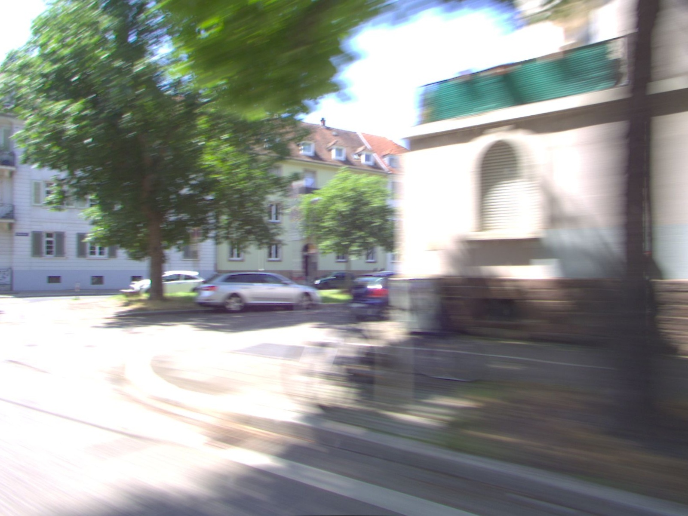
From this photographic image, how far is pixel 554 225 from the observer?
752 cm

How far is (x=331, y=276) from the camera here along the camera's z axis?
35610 millimetres

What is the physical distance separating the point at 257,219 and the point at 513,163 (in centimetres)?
1176

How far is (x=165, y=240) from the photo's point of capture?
1864 centimetres

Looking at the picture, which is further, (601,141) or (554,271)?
(554,271)

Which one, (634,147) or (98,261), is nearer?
(634,147)

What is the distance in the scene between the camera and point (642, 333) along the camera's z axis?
320 centimetres

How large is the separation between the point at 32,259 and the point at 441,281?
3031 centimetres

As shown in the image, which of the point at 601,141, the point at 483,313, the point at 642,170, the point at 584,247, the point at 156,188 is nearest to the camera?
the point at 642,170

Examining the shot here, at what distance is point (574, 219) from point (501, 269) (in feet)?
4.81

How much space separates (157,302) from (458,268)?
13001 millimetres

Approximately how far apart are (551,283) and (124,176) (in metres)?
14.5

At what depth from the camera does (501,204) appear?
26.6ft

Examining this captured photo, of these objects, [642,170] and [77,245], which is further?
[77,245]

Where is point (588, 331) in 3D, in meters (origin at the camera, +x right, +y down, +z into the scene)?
(4.12, 1.20, 7.15)

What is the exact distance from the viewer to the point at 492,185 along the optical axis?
822 cm

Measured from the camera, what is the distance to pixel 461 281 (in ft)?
27.2

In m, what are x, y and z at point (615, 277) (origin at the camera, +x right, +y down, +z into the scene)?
(2.14, 0.15, 3.34)

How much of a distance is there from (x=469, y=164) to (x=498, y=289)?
240cm

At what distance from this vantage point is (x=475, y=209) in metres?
8.32

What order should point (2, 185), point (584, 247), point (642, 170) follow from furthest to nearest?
point (2, 185) > point (584, 247) > point (642, 170)

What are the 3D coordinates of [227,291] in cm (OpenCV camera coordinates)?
(-413, 116, 1489)

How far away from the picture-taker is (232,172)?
59.1 ft
